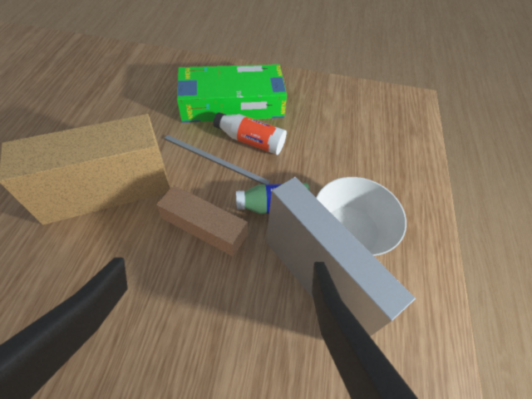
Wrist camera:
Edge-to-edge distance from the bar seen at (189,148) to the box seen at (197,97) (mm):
44
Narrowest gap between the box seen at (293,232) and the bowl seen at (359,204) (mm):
16
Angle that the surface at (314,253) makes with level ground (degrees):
90
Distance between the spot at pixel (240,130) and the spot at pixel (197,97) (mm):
104
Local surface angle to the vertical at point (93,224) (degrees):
90
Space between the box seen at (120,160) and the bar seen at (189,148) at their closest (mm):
45
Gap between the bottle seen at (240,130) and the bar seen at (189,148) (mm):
48
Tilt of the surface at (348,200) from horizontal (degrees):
63
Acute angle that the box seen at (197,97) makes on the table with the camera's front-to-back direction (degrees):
79
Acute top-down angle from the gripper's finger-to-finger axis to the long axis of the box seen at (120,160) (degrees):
21
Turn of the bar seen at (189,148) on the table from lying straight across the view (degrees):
28
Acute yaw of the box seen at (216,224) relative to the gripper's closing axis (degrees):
28
